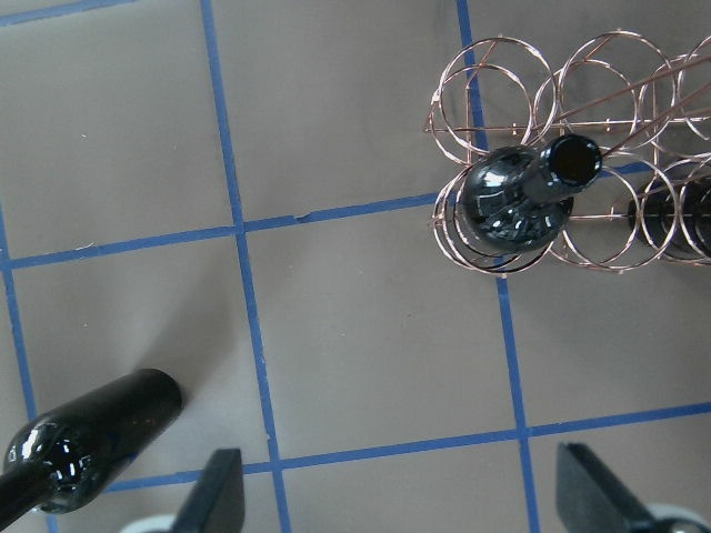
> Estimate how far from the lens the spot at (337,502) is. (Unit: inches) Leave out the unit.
20.1
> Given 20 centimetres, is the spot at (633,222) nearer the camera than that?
No.
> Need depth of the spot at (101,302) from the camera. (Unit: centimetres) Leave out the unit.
51.1
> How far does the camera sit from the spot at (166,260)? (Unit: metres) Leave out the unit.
0.506
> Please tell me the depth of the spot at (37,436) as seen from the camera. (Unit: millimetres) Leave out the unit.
353
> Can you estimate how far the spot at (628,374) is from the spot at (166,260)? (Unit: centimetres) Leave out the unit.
46.3
